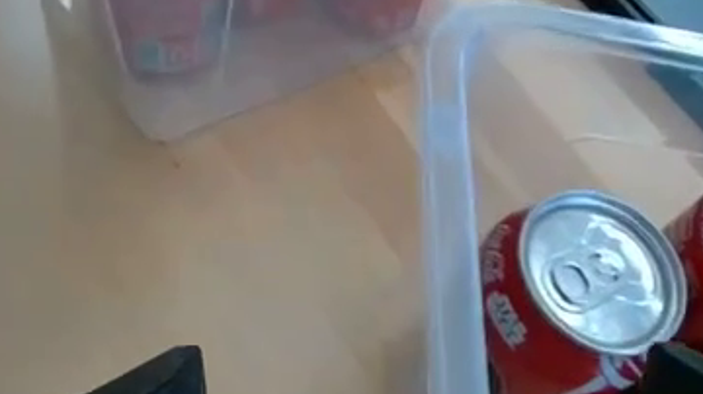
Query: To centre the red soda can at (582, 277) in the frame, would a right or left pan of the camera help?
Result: right
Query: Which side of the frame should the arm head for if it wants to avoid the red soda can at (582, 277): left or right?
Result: left
